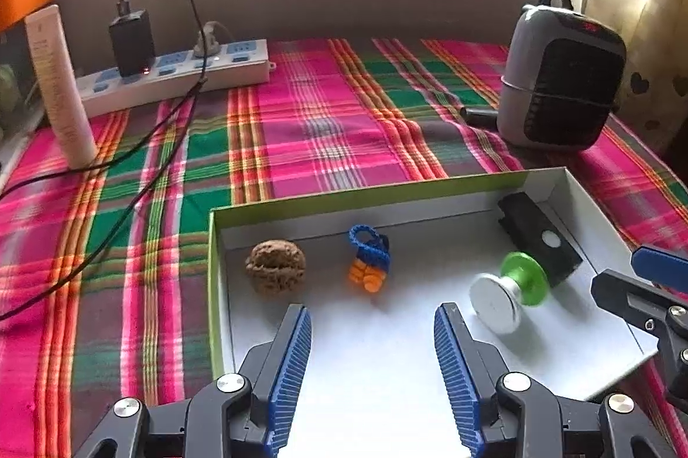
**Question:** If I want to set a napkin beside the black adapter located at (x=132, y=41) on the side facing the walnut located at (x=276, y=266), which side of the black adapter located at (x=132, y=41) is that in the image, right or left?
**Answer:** right

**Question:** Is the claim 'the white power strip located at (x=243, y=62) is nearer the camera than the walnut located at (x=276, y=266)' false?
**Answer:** yes

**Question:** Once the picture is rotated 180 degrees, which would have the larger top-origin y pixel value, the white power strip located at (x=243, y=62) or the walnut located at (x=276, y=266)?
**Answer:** the white power strip

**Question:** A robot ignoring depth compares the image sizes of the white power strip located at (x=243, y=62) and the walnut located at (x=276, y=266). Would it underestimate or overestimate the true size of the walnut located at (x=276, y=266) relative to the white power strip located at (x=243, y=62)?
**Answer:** overestimate

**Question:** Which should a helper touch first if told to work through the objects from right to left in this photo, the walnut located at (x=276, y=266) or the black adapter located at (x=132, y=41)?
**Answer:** the walnut

